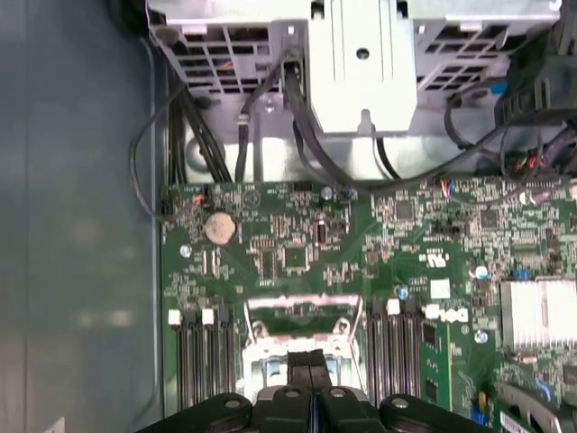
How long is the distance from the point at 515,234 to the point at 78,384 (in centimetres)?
26.4

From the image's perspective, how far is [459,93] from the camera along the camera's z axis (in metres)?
0.232

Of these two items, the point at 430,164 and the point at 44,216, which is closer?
the point at 44,216

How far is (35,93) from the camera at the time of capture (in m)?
0.123

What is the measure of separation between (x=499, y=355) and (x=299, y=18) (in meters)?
0.240

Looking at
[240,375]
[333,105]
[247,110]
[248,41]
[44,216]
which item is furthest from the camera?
[247,110]

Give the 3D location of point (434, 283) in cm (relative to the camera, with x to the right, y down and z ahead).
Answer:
(9.8, 4.2, 23.8)

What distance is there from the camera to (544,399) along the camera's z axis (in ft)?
0.613

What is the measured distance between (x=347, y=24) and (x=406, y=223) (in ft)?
0.430

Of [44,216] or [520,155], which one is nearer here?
[44,216]

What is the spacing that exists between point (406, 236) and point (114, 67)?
0.199 metres

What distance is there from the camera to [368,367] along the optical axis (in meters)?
0.233

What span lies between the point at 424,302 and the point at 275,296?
99 mm

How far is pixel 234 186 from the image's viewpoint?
23.9 centimetres

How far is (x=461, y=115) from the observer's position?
25.9 cm

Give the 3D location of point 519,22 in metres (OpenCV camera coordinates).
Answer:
(0.111, -0.094, 0.168)

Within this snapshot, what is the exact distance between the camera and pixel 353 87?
0.160 metres

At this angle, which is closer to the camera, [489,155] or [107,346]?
[107,346]

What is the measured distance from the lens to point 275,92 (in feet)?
0.817

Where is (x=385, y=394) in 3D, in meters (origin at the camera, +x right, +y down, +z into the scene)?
(0.065, 0.114, 0.232)

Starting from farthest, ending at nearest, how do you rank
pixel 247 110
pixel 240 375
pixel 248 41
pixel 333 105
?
1. pixel 247 110
2. pixel 240 375
3. pixel 248 41
4. pixel 333 105

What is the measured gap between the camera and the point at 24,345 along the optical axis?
0.113m

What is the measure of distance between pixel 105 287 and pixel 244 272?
0.091 meters
